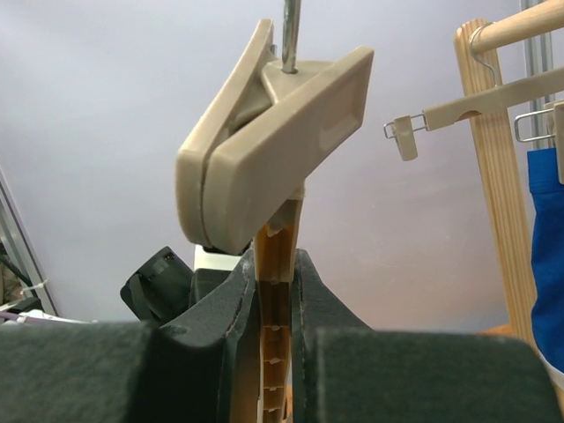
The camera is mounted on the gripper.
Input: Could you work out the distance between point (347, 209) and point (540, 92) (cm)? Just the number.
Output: 37.5
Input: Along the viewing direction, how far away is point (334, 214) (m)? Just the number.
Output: 0.743
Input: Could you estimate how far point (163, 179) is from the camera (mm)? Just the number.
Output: 710
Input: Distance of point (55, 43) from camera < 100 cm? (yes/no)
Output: yes
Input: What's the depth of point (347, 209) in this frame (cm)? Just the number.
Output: 74.2
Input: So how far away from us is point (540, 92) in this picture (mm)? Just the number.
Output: 450
